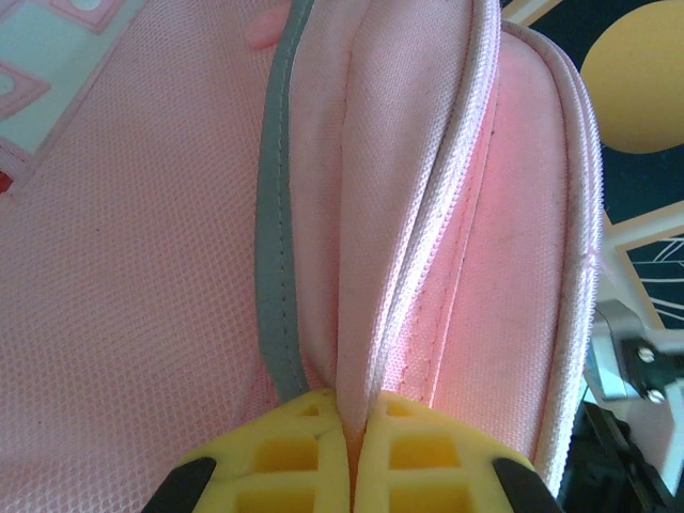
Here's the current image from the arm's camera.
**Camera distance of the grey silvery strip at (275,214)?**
The grey silvery strip at (275,214) sits about 4.2 in away.

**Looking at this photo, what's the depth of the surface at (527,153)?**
I'd say 4.5 in.

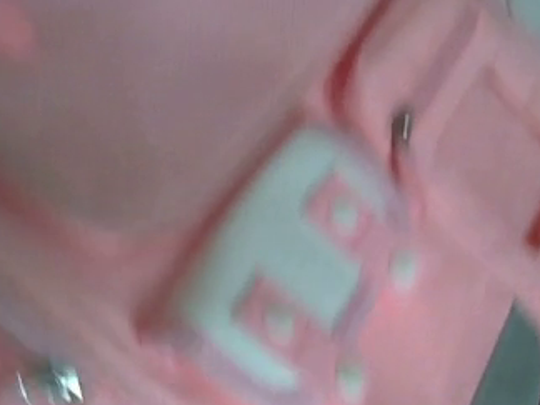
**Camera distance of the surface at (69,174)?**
The surface at (69,174) sits about 7.6 in away.

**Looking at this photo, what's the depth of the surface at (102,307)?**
I'd say 7.3 in.

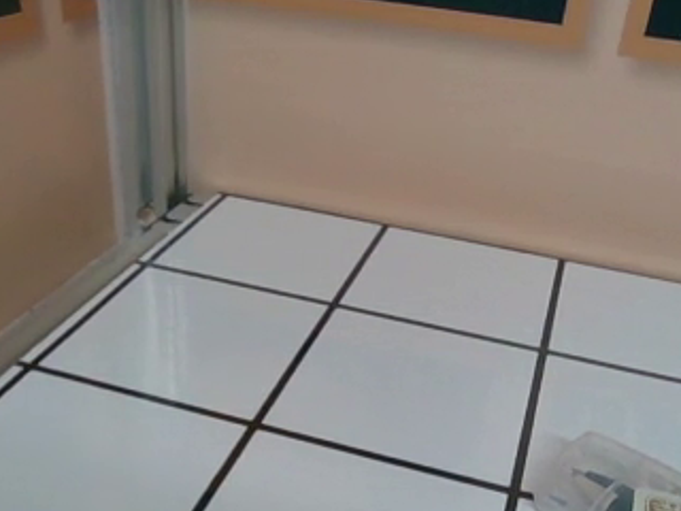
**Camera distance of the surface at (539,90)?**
The surface at (539,90) sits about 18.7 in away.

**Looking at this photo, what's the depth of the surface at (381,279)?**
I'd say 17.0 in.

